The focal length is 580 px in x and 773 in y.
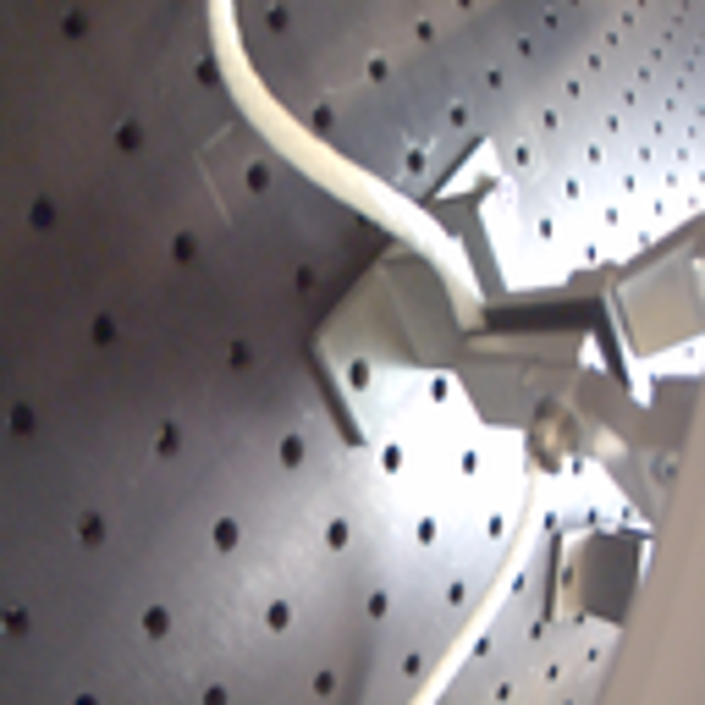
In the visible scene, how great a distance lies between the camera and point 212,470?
0.449ft

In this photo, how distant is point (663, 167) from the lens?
27.5 cm

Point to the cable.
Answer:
[305,151]

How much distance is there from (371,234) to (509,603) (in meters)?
0.12

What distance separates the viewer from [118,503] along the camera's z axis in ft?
0.40

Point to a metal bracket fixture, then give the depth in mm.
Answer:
[388, 355], 163 mm

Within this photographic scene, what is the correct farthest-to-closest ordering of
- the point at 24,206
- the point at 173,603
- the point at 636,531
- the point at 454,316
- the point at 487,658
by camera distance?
the point at 636,531 → the point at 487,658 → the point at 454,316 → the point at 173,603 → the point at 24,206

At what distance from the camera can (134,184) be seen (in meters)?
0.12

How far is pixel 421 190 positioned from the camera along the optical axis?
17.4 cm

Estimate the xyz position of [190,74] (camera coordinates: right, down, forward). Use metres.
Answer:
(-0.040, -0.051, 0.129)

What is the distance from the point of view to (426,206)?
0.17 meters

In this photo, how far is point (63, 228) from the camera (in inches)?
4.48

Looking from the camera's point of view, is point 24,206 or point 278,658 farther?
point 278,658

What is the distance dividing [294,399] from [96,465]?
53 mm

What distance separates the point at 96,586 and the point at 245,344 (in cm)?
5.8

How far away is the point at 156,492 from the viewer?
12.9 centimetres

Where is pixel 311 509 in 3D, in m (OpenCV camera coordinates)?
(-0.013, 0.031, 0.154)

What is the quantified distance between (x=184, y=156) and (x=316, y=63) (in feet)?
0.14

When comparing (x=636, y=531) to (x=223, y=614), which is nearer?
(x=223, y=614)
